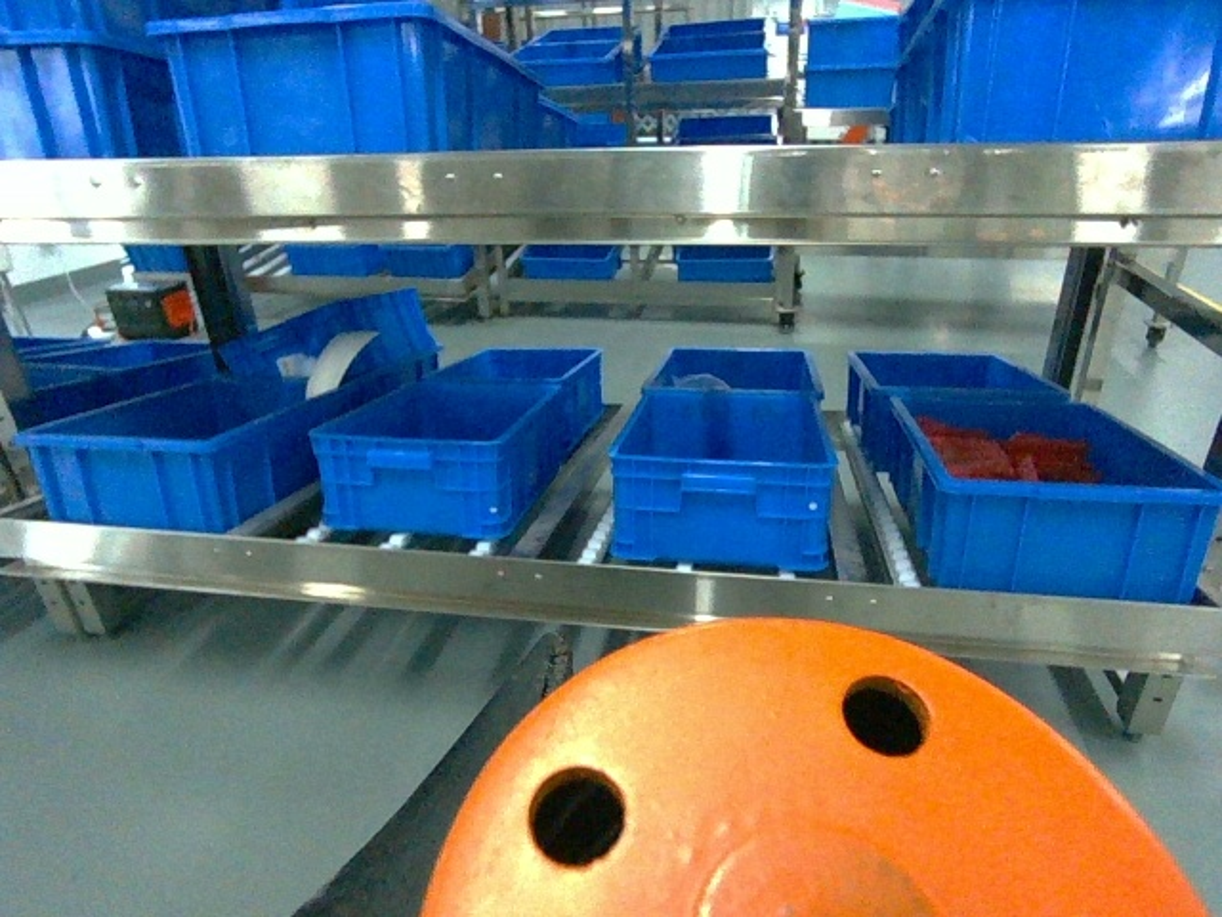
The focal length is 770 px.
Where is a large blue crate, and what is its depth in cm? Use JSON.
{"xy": [440, 459], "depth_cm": 119.8}
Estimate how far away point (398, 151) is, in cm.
91.0
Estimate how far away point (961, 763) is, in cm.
7.3
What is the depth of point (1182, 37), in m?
0.75
